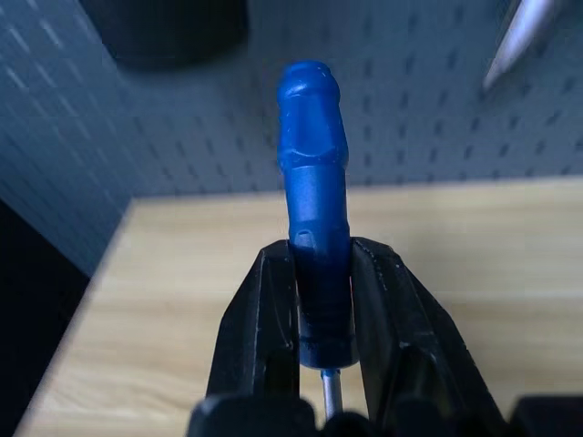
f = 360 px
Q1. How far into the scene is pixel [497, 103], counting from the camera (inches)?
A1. 9.1 in

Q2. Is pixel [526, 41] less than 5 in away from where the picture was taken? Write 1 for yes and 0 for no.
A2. 0

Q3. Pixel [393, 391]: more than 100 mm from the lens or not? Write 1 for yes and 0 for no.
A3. 0

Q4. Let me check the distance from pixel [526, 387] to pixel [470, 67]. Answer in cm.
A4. 18.7 cm

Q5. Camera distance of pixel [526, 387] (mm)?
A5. 195 mm

